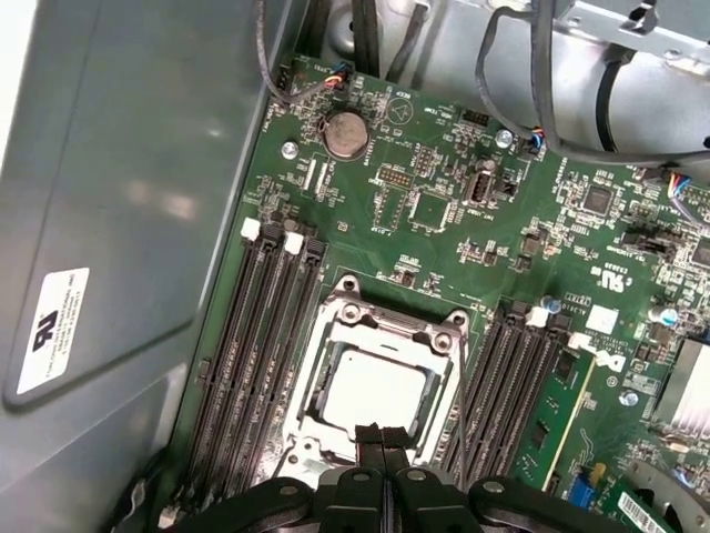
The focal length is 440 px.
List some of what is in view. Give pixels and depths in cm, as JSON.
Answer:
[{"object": "grey case wall", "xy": [121, 221], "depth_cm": 12.1}, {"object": "cpu", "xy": [372, 390], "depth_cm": 20.9}]

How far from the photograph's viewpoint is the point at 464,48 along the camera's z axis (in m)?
0.22

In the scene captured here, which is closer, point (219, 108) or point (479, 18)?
point (219, 108)

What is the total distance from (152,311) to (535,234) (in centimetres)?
17.1

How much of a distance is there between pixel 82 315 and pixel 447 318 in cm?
15.2

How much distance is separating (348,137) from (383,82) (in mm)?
31

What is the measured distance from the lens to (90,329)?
123 mm

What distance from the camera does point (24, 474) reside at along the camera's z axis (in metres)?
0.11

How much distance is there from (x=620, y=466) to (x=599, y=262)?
0.10m

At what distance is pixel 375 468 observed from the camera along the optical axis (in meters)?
0.12

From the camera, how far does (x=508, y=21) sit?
0.21 meters

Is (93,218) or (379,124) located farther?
(379,124)

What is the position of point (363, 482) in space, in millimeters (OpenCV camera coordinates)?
(2, 51, 106)

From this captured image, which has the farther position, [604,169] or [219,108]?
[604,169]

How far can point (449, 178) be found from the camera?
0.681ft

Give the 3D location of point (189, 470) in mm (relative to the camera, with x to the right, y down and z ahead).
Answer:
(-85, 102, 224)

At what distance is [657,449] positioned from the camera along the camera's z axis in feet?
0.71

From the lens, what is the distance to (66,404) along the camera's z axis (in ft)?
0.40
